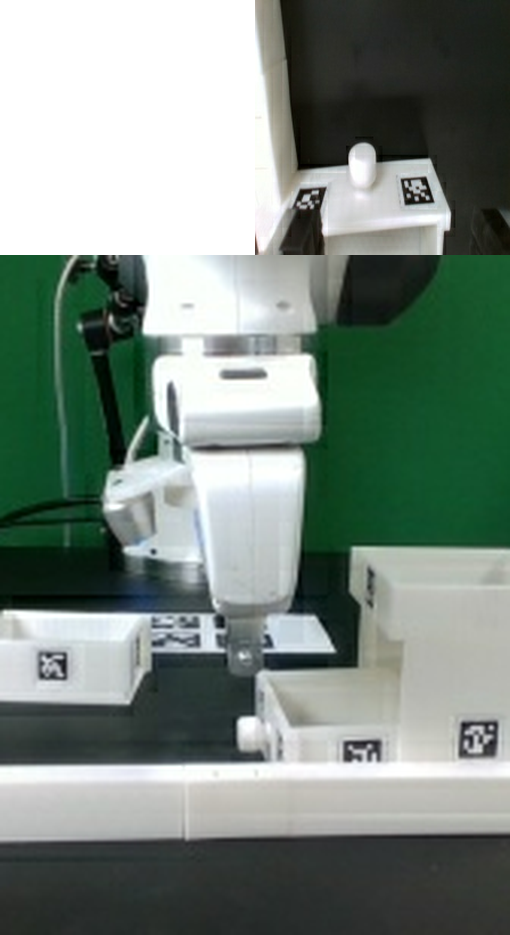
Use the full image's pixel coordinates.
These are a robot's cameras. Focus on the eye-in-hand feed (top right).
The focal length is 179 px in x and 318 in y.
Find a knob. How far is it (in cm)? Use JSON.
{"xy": [362, 164], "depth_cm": 11.5}
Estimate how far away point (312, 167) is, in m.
0.152
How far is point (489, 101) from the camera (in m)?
0.148
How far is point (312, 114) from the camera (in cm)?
14.2
